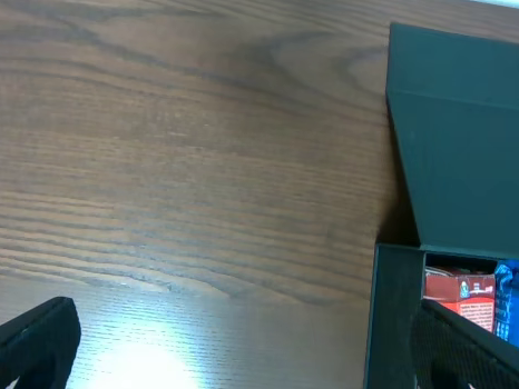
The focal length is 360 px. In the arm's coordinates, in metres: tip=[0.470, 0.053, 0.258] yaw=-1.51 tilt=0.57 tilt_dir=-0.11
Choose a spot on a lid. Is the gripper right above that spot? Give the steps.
Lid: at (501, 193)
Spot straight below the gripper: (209, 252)
Error right in the image ~ 0.269 m
Error up in the image ~ 0.059 m
Image right, in the arm's axes = (cos(yaw), sin(yaw)) = (cos(-1.51), sin(-1.51)) = (0.061, -0.998)
Image up, in the arm's axes = (-sin(yaw), cos(yaw)) = (0.998, 0.061)
Move = error right * image right + error up * image up = 0.269 * (0.061, -0.998) + 0.059 * (0.998, 0.061) = (0.075, -0.265) m
Target = tip + move = (0.470, 0.053) + (0.075, -0.265) = (0.545, -0.212) m
Length of the move = sqrt(0.075**2 + (-0.265)**2) = 0.275 m
Lined up (within 0.02 m)? 0.275 >= 0.02, so no
